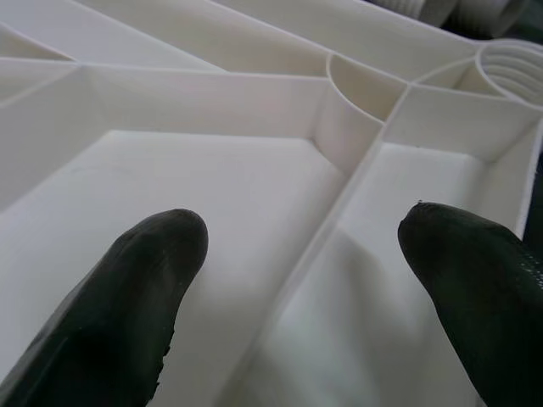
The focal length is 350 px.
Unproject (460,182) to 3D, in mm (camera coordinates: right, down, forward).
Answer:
(84, -9, 152)

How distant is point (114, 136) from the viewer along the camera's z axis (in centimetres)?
16.2

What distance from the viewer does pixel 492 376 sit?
0.062m

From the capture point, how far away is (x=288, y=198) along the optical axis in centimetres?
15.0

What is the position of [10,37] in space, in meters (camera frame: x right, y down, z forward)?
(-0.117, -0.074, 0.151)

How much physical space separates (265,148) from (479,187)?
9.9 centimetres

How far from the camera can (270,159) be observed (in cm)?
16.7

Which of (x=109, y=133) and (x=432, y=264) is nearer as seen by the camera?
(x=432, y=264)

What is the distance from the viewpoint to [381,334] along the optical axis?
0.356ft

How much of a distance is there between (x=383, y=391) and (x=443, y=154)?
0.367 feet

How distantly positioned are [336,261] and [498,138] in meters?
0.096

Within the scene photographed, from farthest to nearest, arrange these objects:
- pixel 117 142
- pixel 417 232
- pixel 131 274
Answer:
pixel 117 142 > pixel 417 232 > pixel 131 274

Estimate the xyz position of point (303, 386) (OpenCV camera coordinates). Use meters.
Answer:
(0.009, 0.053, 0.099)

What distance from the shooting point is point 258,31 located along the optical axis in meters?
0.173

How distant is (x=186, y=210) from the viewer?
0.094 metres

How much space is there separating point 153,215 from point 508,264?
3.11 inches

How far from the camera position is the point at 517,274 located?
0.060 m

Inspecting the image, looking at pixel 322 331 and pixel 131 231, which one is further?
pixel 322 331

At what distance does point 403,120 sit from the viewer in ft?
0.500

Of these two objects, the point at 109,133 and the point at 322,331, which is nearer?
the point at 322,331

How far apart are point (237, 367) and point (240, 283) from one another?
0.030 m

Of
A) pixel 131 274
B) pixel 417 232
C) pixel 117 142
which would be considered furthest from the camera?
pixel 117 142

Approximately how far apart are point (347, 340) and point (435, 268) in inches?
1.60
